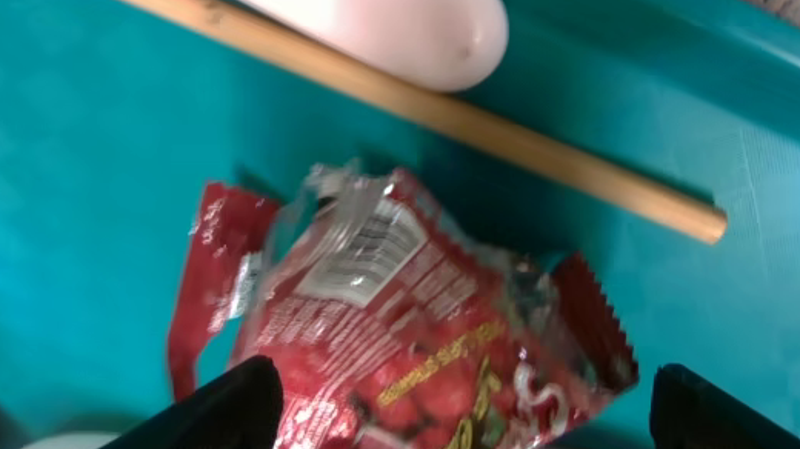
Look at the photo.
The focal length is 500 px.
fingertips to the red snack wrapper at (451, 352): 1.1 centimeters
